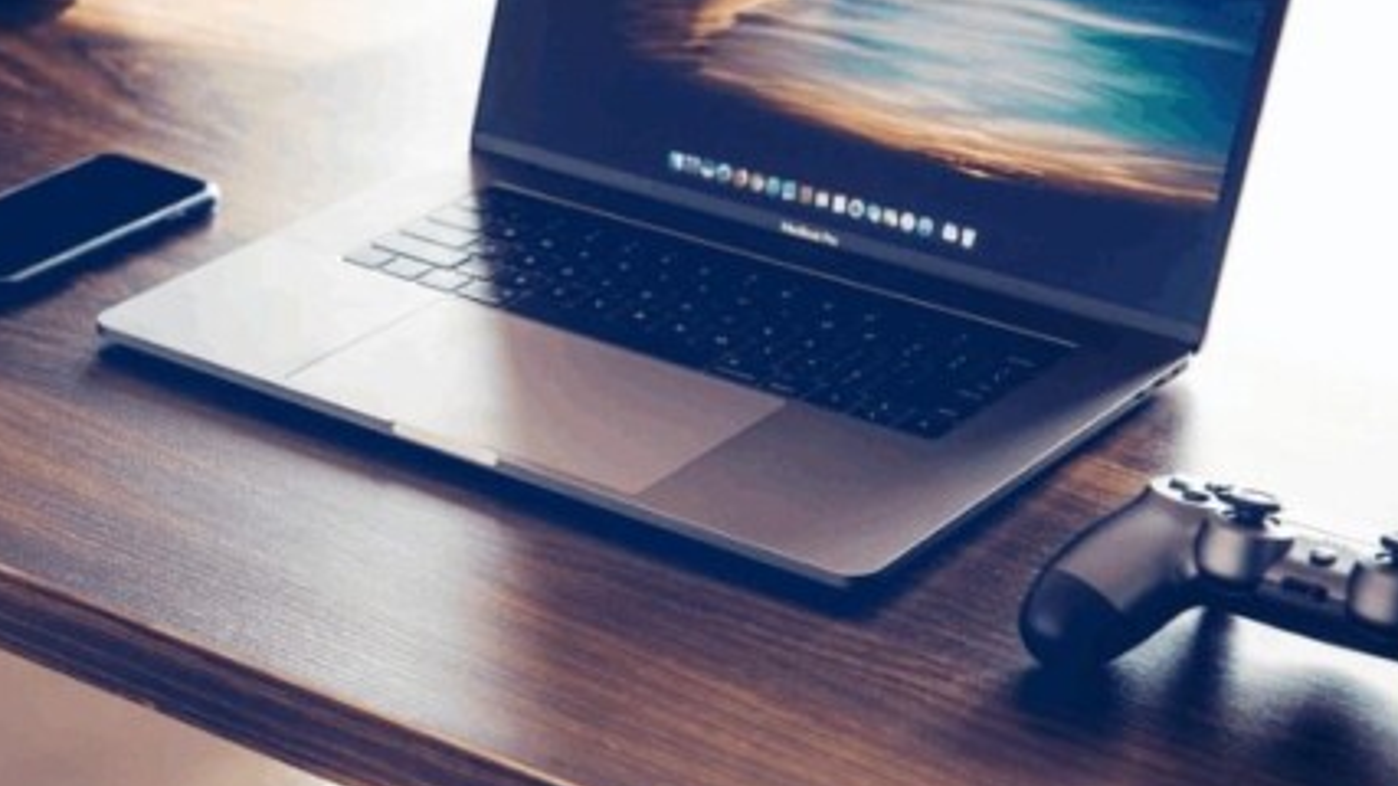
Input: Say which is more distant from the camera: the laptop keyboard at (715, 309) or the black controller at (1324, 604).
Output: The laptop keyboard lies farther out.
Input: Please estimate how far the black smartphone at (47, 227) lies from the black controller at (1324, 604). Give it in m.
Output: Just about 0.5 meters.
